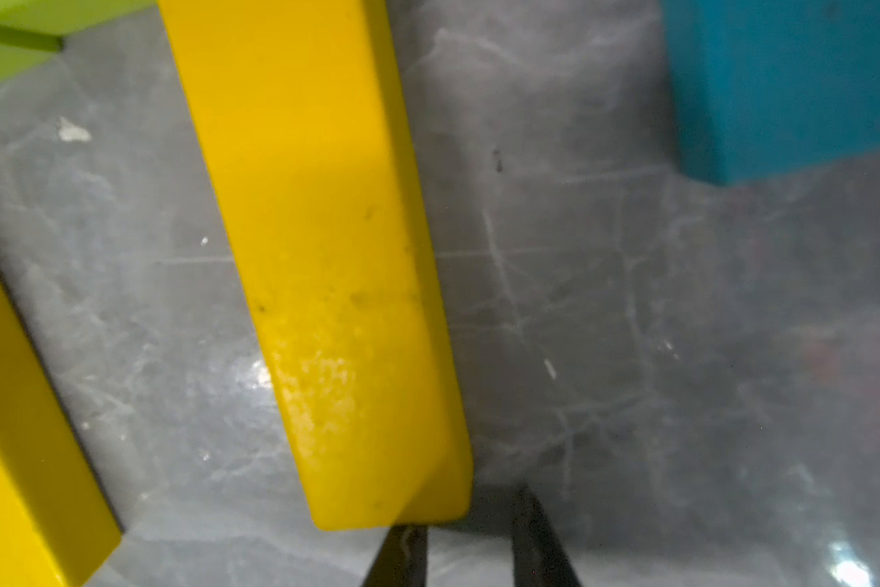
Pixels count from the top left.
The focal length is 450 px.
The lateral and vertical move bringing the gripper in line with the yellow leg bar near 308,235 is 0.9 inches to the left and 2.4 inches up.
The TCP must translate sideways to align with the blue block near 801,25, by 1.7 inches to the right.
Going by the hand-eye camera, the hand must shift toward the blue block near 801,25 up.
